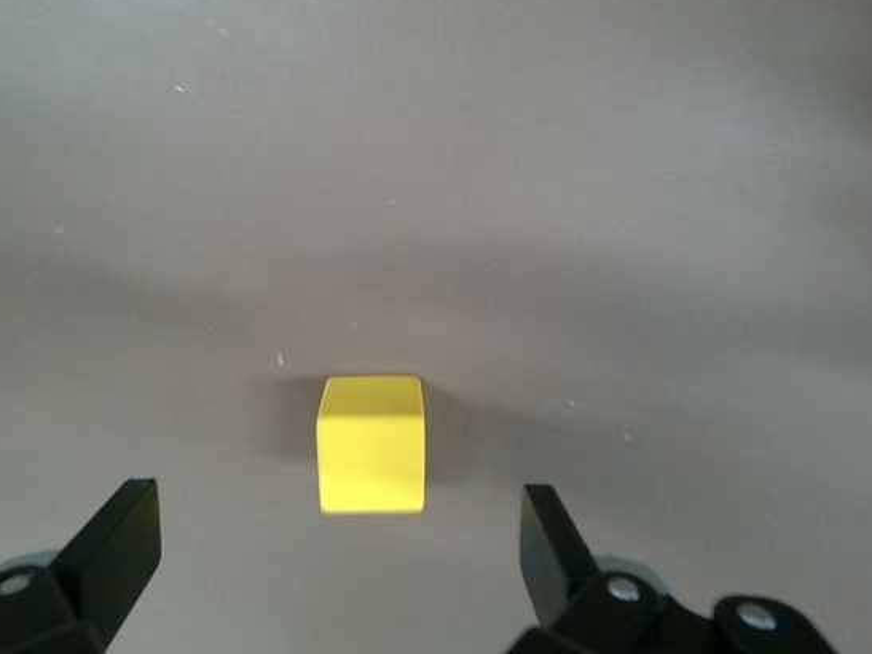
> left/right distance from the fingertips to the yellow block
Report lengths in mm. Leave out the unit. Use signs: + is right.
+5
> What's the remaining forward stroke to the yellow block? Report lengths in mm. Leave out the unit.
110
